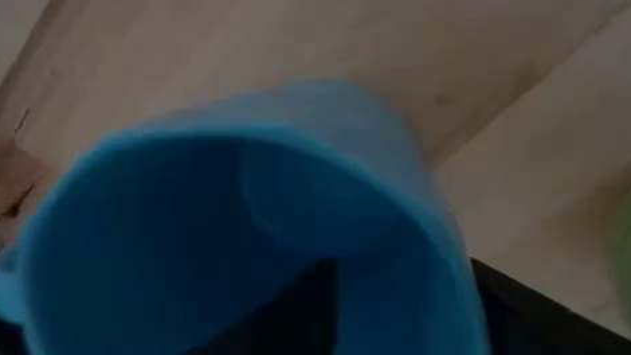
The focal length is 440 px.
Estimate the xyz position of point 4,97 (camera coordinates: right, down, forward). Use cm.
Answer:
(-12.1, -3.1, 18.5)

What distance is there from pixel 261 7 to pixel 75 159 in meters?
0.102

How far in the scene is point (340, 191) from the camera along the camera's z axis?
0.517ft

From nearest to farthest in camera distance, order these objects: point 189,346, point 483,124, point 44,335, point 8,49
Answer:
1. point 44,335
2. point 189,346
3. point 483,124
4. point 8,49

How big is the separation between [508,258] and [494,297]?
110mm

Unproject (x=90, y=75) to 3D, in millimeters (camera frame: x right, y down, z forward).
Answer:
(-84, -38, 175)

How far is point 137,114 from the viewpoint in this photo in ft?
0.586

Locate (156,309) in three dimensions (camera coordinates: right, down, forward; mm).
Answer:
(-39, 33, 110)

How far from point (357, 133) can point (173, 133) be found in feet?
0.122

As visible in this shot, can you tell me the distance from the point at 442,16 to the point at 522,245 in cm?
9.7

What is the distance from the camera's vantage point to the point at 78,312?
0.090m

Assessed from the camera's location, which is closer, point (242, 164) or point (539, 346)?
point (539, 346)

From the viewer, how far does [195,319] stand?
0.119 m

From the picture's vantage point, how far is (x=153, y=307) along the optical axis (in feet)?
0.358

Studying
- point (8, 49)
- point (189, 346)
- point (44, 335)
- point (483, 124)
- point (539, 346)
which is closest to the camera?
point (539, 346)

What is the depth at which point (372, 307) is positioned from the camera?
0.429ft

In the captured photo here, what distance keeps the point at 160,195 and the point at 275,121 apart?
0.053 meters

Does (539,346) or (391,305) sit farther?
(391,305)

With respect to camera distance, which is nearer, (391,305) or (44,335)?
(44,335)

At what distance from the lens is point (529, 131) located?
0.154 metres

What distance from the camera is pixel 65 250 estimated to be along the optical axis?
8.5 centimetres

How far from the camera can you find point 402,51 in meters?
0.152

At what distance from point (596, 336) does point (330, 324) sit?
0.051 m
